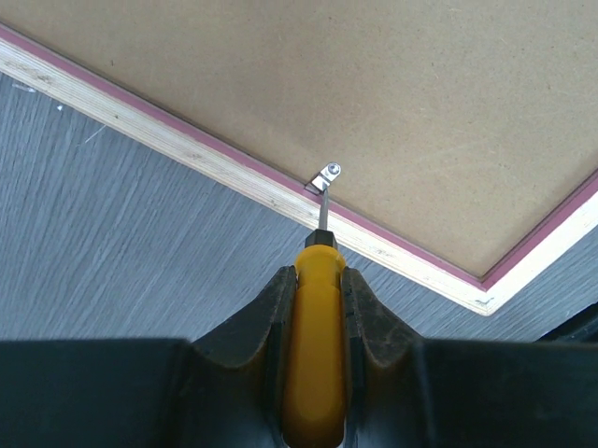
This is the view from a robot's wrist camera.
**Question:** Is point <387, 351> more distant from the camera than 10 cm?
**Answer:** Nope

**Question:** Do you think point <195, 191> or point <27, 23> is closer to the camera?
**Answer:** Point <27, 23> is closer to the camera.

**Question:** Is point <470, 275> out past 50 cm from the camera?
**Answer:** Nope

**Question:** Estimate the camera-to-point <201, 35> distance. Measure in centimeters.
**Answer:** 17.7 cm or so.

